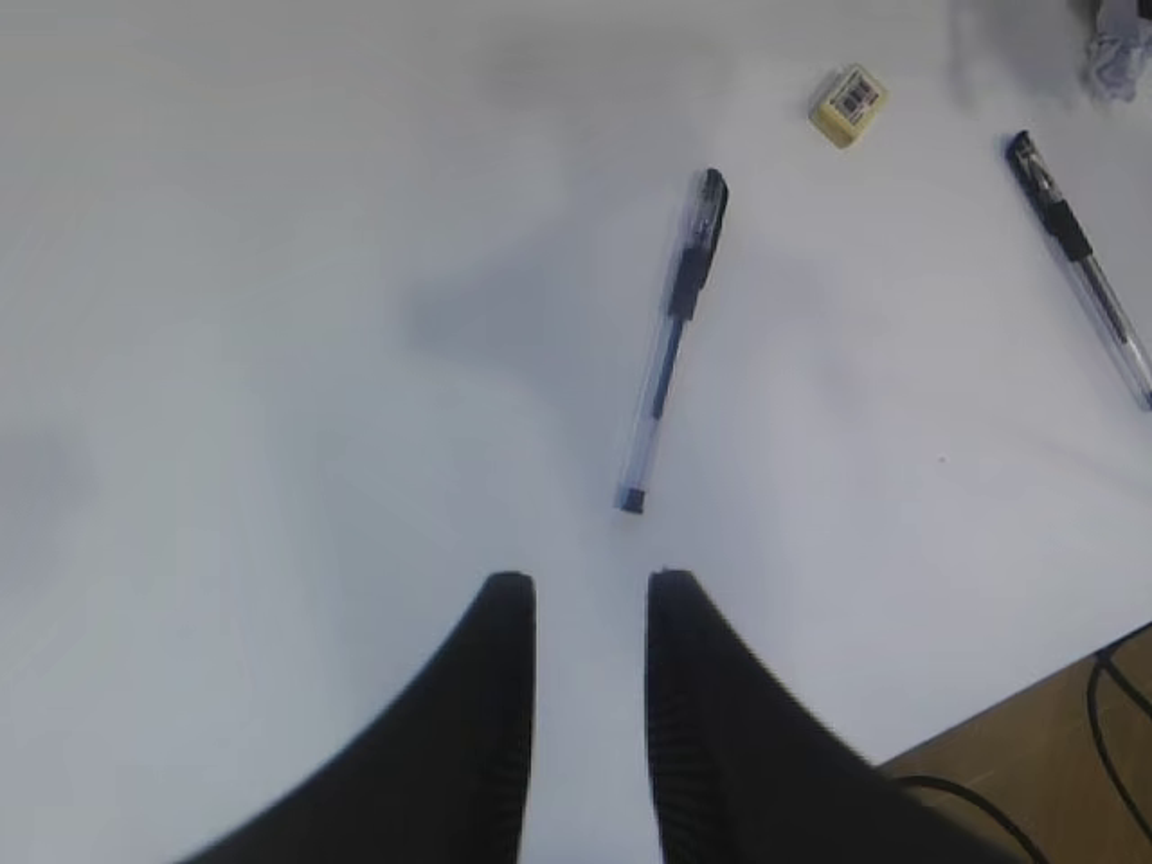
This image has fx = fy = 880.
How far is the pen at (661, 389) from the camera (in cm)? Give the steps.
True size ~ 14.9 cm
Endpoints: (629, 512), (719, 171)
Size in the image = sqrt((719 - 629)**2 + (512 - 171)**2) = 353 px
Depth = focal length * true size / size in the image = 880 * 14.9 / 353 = 37.1 cm
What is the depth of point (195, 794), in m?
0.284
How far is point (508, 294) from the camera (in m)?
0.344
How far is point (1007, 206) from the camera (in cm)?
42.6
